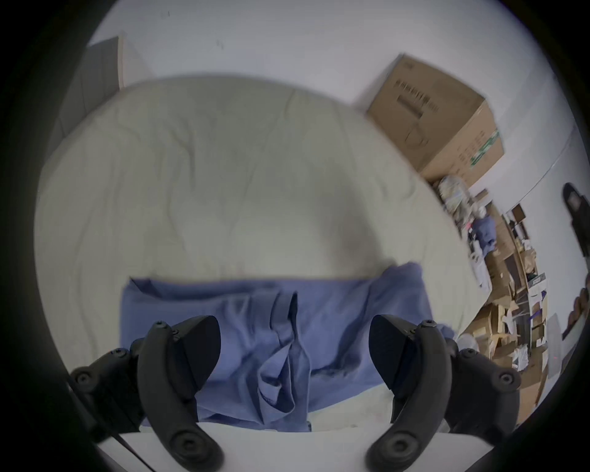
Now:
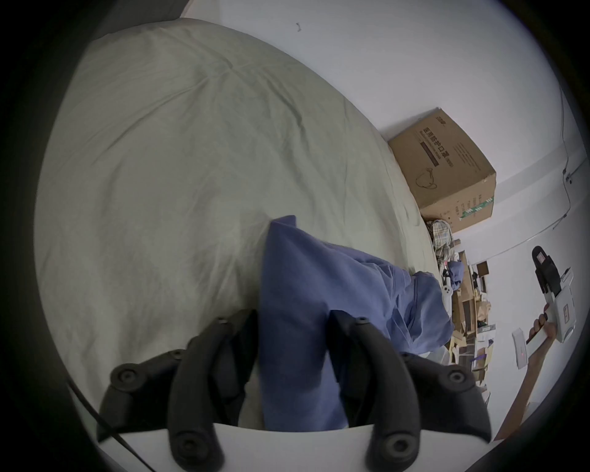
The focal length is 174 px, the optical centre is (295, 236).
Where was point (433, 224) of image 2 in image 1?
[441, 184]
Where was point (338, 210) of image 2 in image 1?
[218, 237]
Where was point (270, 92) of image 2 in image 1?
[170, 145]
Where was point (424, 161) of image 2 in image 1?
[407, 117]
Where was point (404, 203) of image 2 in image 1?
[380, 176]
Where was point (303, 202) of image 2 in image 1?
[174, 246]
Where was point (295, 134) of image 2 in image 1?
[183, 178]
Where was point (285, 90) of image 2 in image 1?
[190, 130]
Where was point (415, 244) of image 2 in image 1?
[401, 222]
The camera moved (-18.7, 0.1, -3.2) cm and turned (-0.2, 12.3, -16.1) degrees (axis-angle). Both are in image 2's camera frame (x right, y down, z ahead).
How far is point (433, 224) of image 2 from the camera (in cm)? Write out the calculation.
Match in image 1: (441, 184)
Lens distortion: too large to triangulate
Depth ≈ 72.4 cm
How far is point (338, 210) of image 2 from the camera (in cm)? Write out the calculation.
Match in image 1: (218, 237)
Lens distortion: small
Without the rotation = (218, 237) rotated by (0.2, -12.3, 16.1) degrees = (172, 207)
Disparity in x = 172 - 338 = -166 px
Pixels from centre = 172 - 295 = -123 px
Depth = (focal length * move right - pixels from centre * move ahead) / disparity = (174 * (-18.7) - (-123) * (-3.2)) / (-166) = (-3253.8 - 393.6) / (-166) = -3647.4 / (-166) = 22.0 cm
